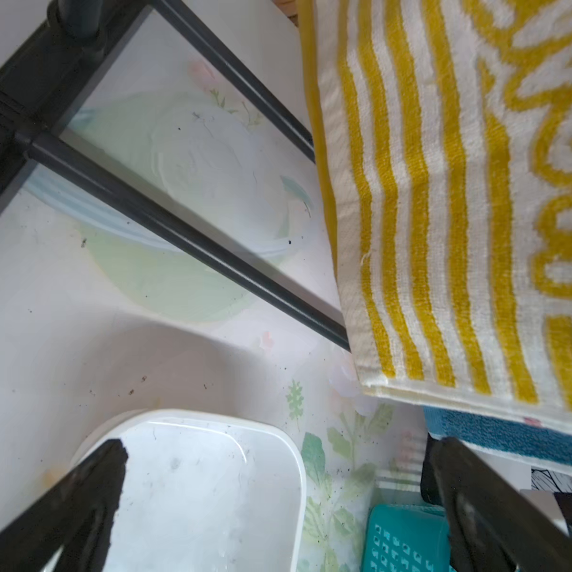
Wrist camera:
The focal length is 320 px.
what sideways move puts the gripper in line with the striped towel located at (534, 136)?
Answer:
8 cm to the right
Compute the distance along the gripper's forward axis from the finger tips to the striped towel located at (534, 136).
Answer:
4 cm
